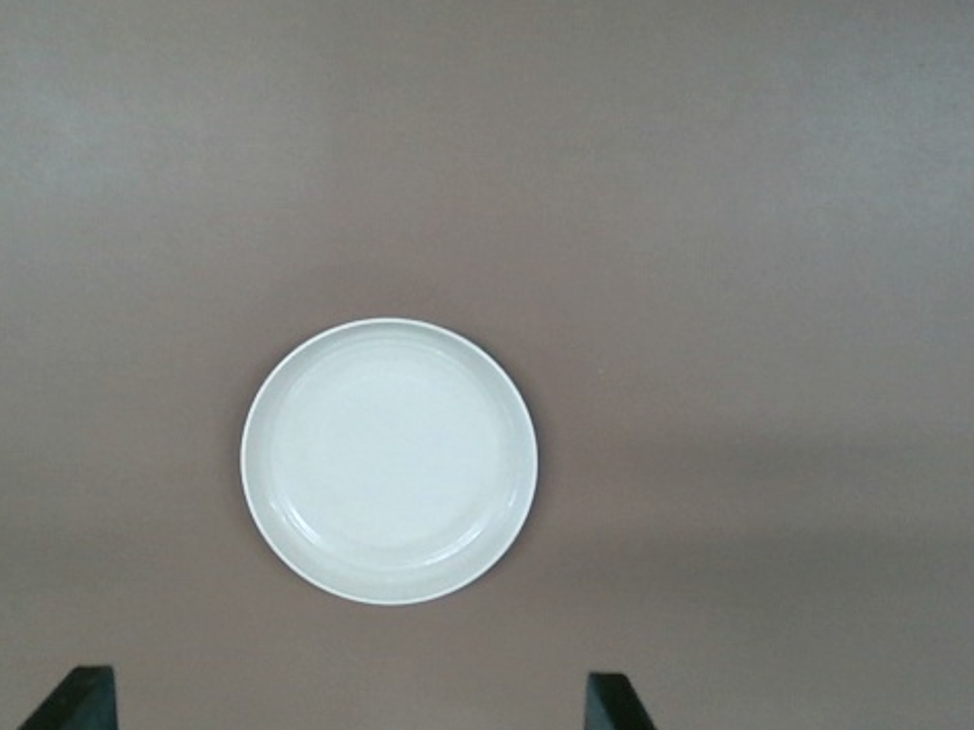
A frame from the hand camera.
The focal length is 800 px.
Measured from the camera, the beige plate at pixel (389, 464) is 55.6 cm away.
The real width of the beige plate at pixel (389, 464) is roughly 20.0 cm.
